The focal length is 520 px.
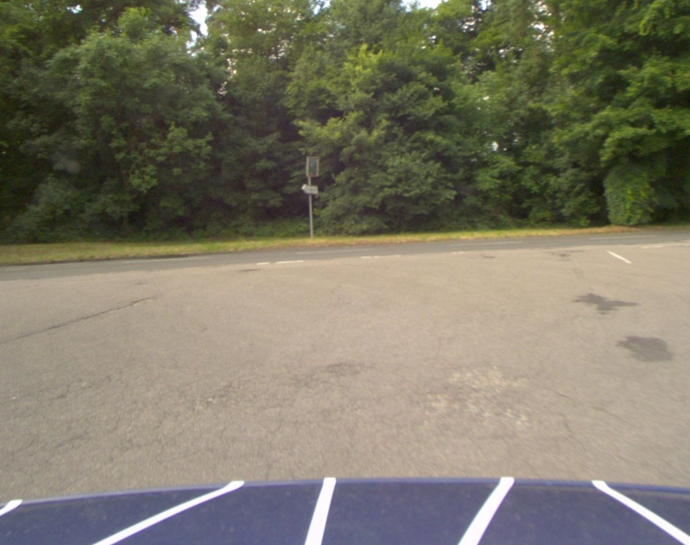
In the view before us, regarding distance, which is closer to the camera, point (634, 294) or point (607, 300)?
point (607, 300)

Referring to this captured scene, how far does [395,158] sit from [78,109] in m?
16.2

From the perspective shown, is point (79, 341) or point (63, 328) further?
point (63, 328)

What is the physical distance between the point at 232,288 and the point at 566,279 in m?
7.05

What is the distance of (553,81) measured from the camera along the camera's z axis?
3036 centimetres

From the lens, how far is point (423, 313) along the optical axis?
809 centimetres

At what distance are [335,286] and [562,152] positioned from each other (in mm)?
23676

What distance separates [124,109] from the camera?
89.3 ft

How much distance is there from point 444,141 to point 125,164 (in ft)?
59.0

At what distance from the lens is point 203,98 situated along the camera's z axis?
26130mm

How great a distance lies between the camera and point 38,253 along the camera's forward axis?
2198cm

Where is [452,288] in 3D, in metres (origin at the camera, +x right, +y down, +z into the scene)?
(2.03, 0.28, 10.14)

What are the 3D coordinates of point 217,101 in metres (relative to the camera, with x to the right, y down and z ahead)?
(-7.86, -10.50, 30.89)

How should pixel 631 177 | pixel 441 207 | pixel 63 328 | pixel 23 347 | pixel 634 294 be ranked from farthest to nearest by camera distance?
pixel 441 207 > pixel 631 177 > pixel 634 294 > pixel 63 328 > pixel 23 347

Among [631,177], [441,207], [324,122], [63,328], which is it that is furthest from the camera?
[324,122]

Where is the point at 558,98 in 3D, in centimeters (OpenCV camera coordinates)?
(1210, -991, 2920)

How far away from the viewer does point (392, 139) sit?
28.8m

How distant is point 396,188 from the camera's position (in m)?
27.8

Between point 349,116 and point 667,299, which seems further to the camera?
point 349,116

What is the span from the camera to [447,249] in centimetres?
1972

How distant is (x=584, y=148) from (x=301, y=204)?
63.5 feet

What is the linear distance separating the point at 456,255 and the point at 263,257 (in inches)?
262

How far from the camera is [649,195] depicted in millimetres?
25669
